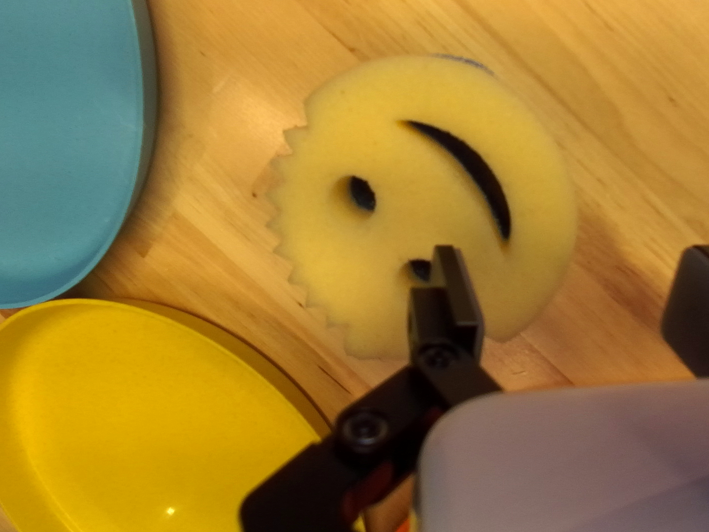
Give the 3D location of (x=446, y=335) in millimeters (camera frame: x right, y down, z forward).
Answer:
(20, 15, 114)

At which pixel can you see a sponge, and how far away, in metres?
[423, 205], 0.168 metres

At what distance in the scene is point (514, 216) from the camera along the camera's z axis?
15.9 centimetres

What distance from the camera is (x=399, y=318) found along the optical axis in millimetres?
127

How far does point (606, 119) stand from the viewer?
175 millimetres

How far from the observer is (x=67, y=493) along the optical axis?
0.344m

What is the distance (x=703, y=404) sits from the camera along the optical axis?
0.075 m

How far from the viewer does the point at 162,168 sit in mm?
235

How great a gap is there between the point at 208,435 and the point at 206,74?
185mm

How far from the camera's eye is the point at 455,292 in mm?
124

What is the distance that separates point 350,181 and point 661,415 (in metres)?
0.126

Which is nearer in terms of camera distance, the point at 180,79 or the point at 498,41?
the point at 498,41

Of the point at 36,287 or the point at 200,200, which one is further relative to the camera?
the point at 36,287

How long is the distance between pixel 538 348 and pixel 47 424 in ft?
0.975

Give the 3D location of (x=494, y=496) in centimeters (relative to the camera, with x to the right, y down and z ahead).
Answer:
(1.7, 2.9, 6.5)

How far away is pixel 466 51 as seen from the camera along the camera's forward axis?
181mm

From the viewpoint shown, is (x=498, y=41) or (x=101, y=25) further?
(x=101, y=25)

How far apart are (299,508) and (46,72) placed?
0.229 meters
